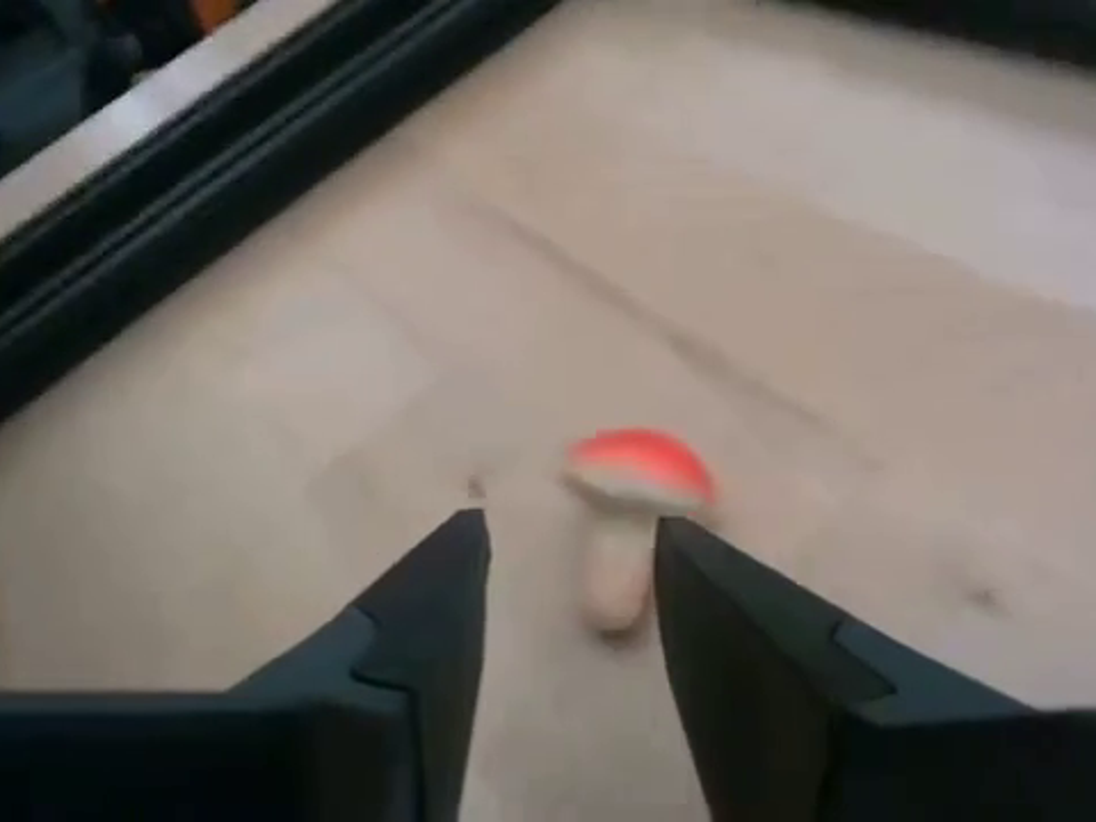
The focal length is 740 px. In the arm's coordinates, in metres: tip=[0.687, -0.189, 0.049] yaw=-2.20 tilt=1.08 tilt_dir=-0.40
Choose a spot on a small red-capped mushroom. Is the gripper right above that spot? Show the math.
Small red-capped mushroom: pixel (631, 514)
Going straight down, the gripper lands at: (647, 636)
Error right in the image ~ 0.001 m
Error up in the image ~ 0.022 m
Image right, in the arm's axes = (cos(yaw), sin(yaw)) = (cos(-2.20), sin(-2.20)) = (-0.589, -0.808)
Image up, in the arm's axes = (-sin(yaw), cos(yaw)) = (0.808, -0.589)
Move = error right * image right + error up * image up = 0.001 * (-0.589, -0.808) + 0.022 * (0.808, -0.589) = (0.017, -0.014) m
Goal = tip + move = (0.687, -0.189) + (0.017, -0.014) = (0.704, -0.203) m
Distance to move = sqrt(0.017**2 + (-0.014)**2) = 0.022 m
Lined up (within 0.02 m)? 0.022 >= 0.02, so no
